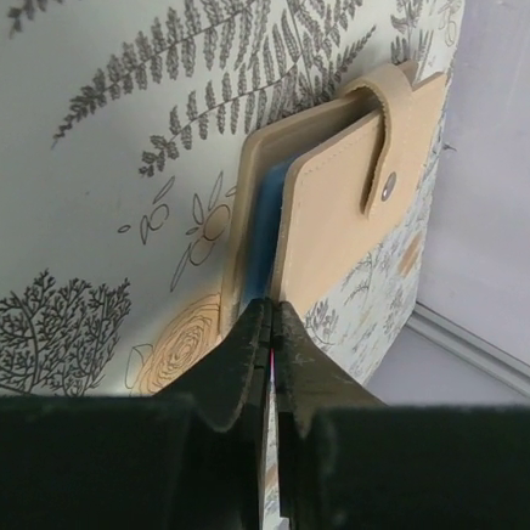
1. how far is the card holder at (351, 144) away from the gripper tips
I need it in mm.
About 52 millimeters.
